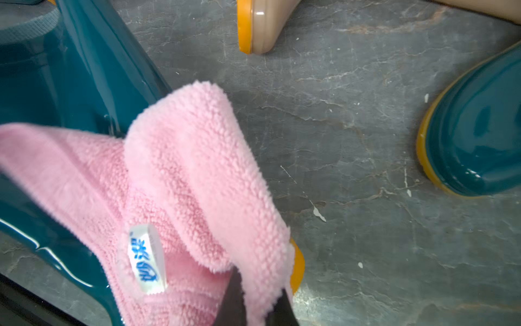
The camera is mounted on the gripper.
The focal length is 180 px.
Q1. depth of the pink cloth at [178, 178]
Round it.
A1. 0.08 meters

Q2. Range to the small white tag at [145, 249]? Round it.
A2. 0.08 meters

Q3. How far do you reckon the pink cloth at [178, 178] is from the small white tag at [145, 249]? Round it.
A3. 0.03 meters

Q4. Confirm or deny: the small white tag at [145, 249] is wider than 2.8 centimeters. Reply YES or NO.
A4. NO

